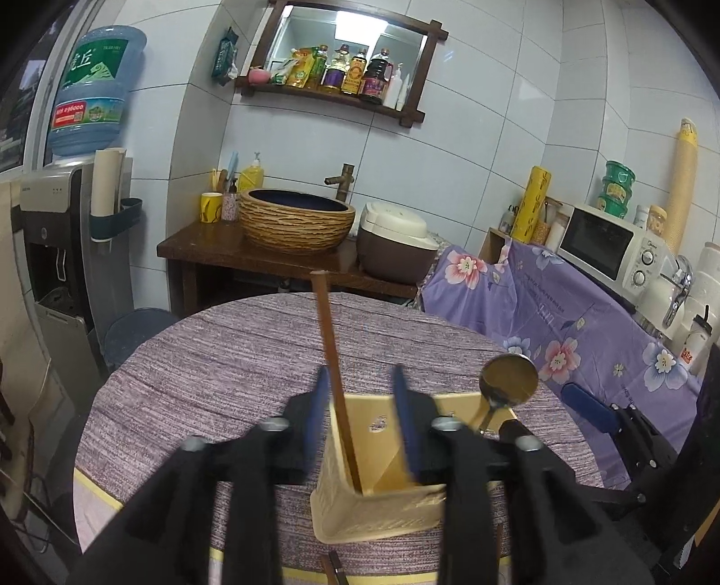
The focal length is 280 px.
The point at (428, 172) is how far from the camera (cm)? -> 107.6 centimetres
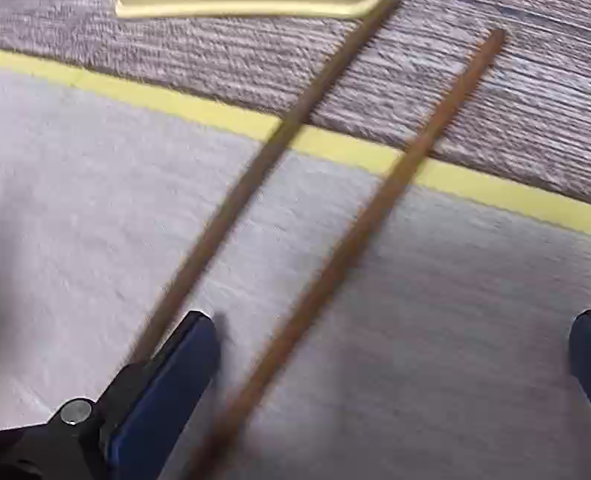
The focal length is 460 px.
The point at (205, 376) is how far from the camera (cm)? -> 11.3 centimetres
